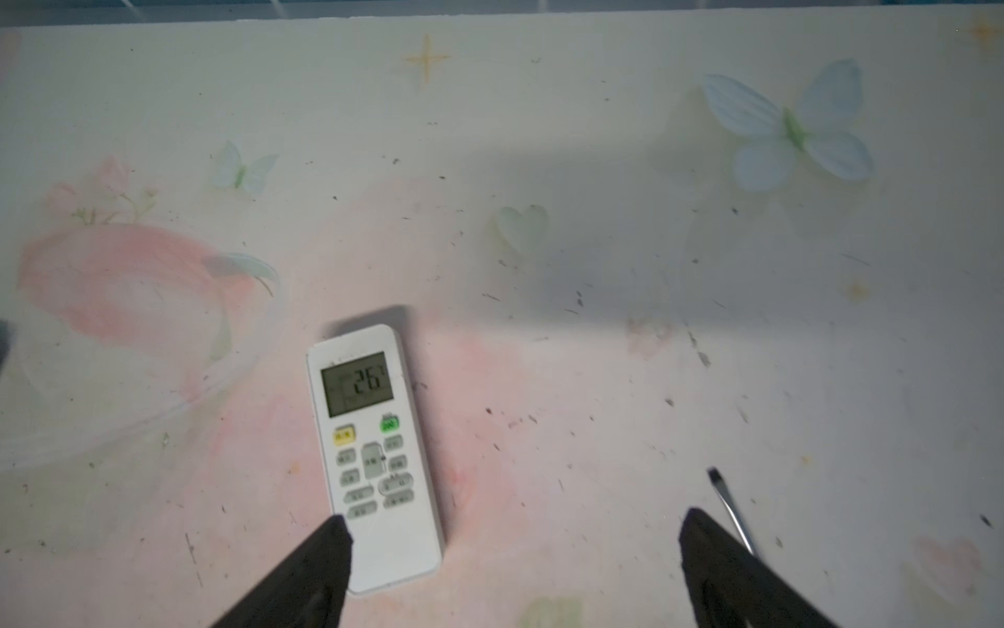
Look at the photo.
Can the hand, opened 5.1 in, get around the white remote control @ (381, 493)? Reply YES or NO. YES
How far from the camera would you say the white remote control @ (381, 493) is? 198 mm
